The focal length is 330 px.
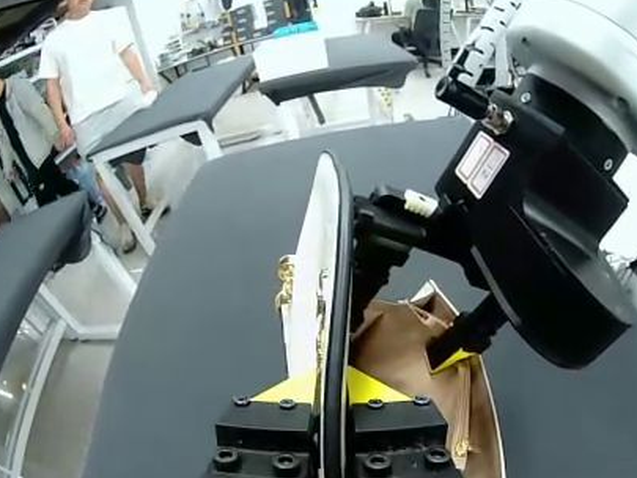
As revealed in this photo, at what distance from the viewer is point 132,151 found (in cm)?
143.9

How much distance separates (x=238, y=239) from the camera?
531 mm

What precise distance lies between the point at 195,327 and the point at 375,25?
5311mm

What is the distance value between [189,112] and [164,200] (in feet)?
3.93

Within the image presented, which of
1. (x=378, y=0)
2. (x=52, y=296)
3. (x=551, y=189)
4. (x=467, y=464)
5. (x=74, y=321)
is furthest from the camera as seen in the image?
(x=378, y=0)

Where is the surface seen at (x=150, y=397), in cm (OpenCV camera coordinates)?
(-20.6, 18.9, 33.4)

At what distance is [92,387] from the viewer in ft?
3.90

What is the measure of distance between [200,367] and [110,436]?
0.516 feet

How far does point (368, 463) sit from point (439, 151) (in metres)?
0.64

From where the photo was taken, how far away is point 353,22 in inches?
172.28

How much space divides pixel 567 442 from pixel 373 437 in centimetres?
28.7

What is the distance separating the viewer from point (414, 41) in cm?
371.9

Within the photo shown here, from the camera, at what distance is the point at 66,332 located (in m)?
1.40

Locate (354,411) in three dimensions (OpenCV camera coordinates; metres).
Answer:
(0.010, 0.047, 0.083)

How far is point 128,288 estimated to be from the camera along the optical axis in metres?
1.13

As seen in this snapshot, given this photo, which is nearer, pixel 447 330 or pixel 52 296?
pixel 447 330

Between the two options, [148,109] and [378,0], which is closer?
[148,109]

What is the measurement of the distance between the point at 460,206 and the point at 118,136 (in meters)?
1.72

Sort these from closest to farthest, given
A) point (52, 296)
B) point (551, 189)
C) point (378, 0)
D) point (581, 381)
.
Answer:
point (551, 189) → point (581, 381) → point (52, 296) → point (378, 0)

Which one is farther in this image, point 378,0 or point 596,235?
point 378,0

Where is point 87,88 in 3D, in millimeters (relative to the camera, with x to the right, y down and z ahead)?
(-1383, -909, 1486)

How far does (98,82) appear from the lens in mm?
1538

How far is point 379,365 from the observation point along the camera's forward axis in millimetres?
254
